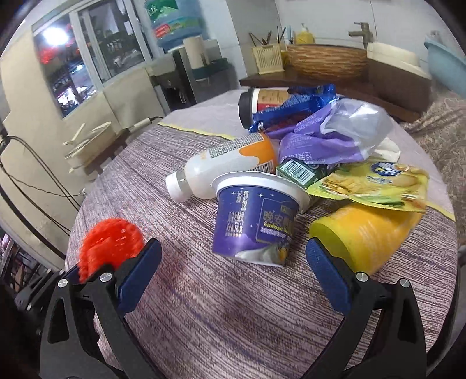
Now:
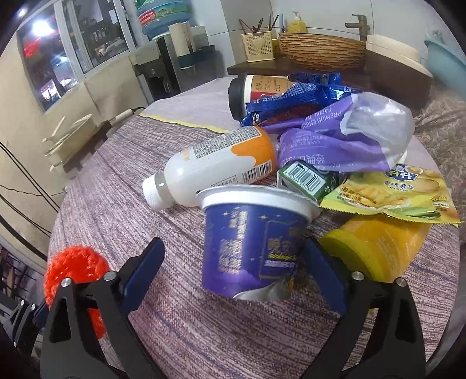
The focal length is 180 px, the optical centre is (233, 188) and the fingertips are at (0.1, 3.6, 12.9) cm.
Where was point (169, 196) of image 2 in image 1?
[188, 189]
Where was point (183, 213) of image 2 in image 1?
[199, 205]
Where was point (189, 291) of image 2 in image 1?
[200, 268]
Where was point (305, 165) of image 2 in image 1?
[298, 162]
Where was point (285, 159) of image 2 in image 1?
[282, 158]
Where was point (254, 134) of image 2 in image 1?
[258, 139]
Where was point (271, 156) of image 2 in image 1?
[272, 157]
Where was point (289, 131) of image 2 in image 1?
[286, 136]
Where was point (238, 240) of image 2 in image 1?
[241, 211]
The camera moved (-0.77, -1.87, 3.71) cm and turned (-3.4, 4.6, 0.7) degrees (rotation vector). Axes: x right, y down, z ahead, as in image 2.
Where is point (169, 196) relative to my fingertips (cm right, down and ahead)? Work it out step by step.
In image 1: (188, 189)
Lens distortion: small
Without the rotation = (188, 189) rotated by (3.4, -4.6, -0.7) degrees = (172, 179)
Disparity in y = 179 - 196 = -17 px
Pixels from centre = 179 - 188 = -9 px
Depth = (focal length * move down - pixels from centre * move ahead) / disparity = (180 * (-1.87) - (-9) * 3.71) / (-17) = (-336.6 - (-33.39)) / (-17) = -303.21 / (-17) = 17.8 cm
Right of the camera: about -6.6 cm
Down from the camera: about 0.8 cm
From the fingertips = (right, down, depth) - fingertips = (-6.6, 0.8, 17.8) - (0.1, 3.6, 12.9) = (-6.7, -2.8, 4.9) cm
If I closed now, would that point be between the fingertips? no
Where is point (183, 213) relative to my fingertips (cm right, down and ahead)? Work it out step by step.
In image 1: (199, 205)
Lens distortion: small
Without the rotation = (199, 205) rotated by (3.4, -4.6, -0.7) degrees = (184, 195)
Disparity in y = 195 - 213 = -18 px
Pixels from centre = 195 - 188 = 7 px
Depth = (focal length * move down - pixels from centre * move ahead) / disparity = (180 * (-1.87) - 7 * 3.71) / (-18) = (-336.6 - 25.97) / (-18) = -362.57 / (-18) = 20.1 cm
Right of the camera = (x - centre x) * depth / focal length = (183 - 233) * 20.1 / 180 = -5.6 cm
Down from the camera = (y - centre y) * depth / focal length = (213 - 188) * 20.1 / 180 = 2.8 cm
From the fingertips = (right, down, depth) - fingertips = (-5.6, 2.8, 20.1) - (0.1, 3.6, 12.9) = (-5.7, -0.8, 7.2) cm
If I closed now, would that point be between the fingertips? no
